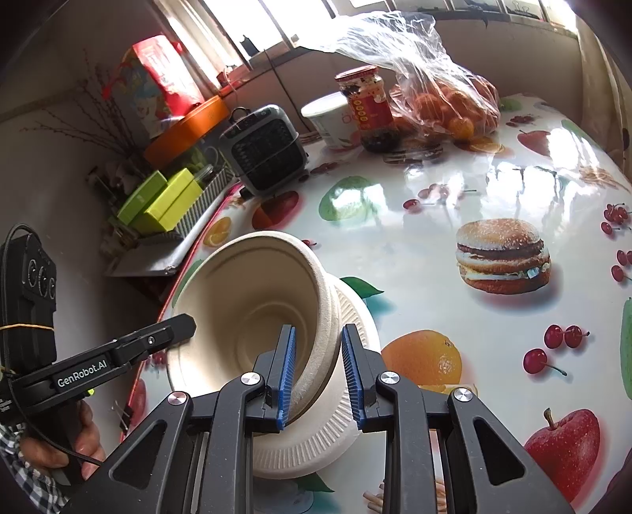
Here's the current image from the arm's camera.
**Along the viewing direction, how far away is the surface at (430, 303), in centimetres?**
17.4 cm

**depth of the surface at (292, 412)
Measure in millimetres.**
99 mm

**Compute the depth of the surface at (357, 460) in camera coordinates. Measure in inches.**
4.9 in

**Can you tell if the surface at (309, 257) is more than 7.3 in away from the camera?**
no

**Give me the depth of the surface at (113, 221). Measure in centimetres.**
68.7 cm

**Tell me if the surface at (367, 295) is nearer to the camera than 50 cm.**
yes

